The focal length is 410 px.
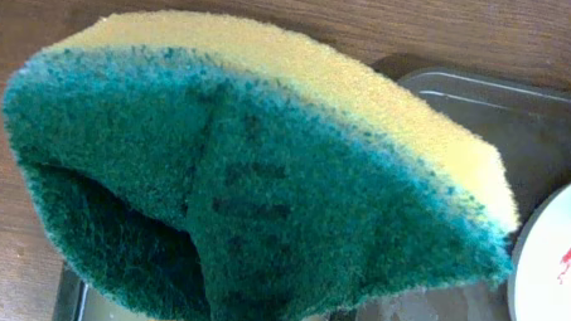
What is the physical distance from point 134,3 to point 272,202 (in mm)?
284

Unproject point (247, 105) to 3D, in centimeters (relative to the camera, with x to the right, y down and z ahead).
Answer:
(-0.5, -0.7, 5.3)

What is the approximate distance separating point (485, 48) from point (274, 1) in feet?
0.55

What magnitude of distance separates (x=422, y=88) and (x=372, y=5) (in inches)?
2.91

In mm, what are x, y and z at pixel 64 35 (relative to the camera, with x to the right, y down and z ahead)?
(-159, -90, 281)

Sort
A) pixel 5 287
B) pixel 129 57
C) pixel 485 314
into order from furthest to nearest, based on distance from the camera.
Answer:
pixel 485 314, pixel 5 287, pixel 129 57

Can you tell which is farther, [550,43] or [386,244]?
[550,43]

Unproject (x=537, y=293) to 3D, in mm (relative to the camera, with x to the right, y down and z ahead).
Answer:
(191, 102, 327)

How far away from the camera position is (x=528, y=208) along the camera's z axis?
1.086ft

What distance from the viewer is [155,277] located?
7.2 centimetres

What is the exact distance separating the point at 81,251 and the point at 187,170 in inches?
1.01

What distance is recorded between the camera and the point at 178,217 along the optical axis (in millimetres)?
66

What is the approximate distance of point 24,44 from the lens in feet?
0.91

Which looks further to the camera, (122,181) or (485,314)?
(485,314)

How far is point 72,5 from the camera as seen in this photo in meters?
0.28

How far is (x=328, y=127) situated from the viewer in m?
0.06

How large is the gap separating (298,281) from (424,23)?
308 mm

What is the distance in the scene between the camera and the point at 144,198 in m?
0.06

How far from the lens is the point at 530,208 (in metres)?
0.33

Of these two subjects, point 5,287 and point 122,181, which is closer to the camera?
point 122,181

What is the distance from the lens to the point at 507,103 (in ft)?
1.08

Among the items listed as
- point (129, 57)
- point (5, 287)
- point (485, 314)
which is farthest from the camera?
point (485, 314)
